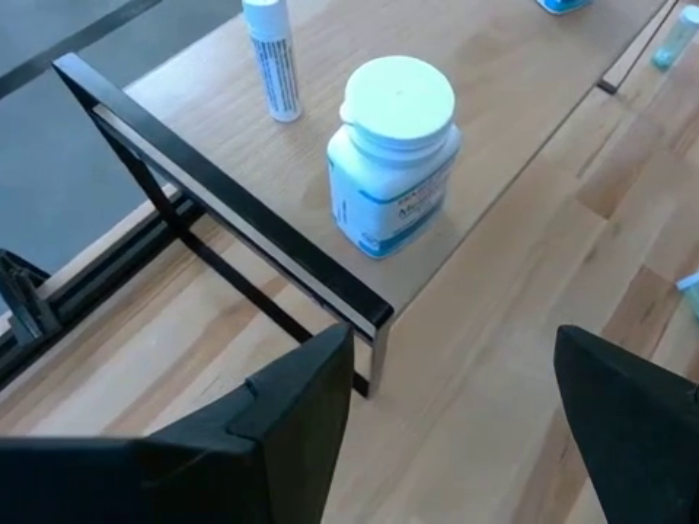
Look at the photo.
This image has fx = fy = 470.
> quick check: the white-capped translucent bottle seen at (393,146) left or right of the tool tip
Easy: left.
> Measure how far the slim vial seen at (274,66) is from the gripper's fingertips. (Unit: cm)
18.0 centimeters from the fingertips.
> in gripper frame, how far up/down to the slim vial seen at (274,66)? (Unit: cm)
It's 6.9 centimeters up in the gripper's frame.
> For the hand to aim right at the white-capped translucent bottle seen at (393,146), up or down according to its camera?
Up, in the camera frame.
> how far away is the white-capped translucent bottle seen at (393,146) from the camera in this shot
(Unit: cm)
16.2 centimeters.
